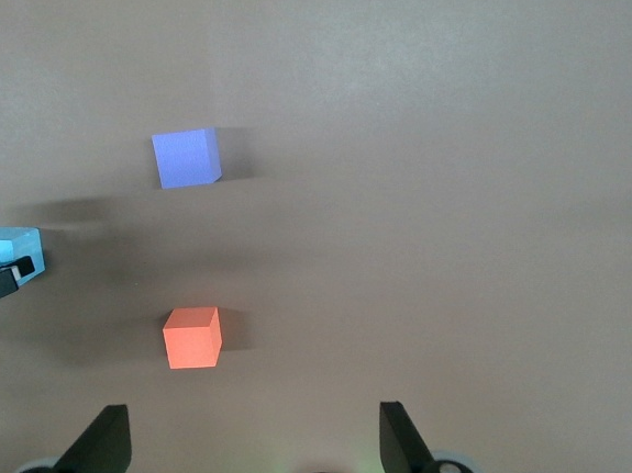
Question: Can you tell me which is farther away, the orange block located at (190,330) or the blue block located at (188,154)? Tell me briefly.
Answer: The orange block sits farther back.

Question: Planning a pinch grasp: is the orange block located at (190,330) narrower than the 5 centimeters finger gap? (yes/no)
Answer: No

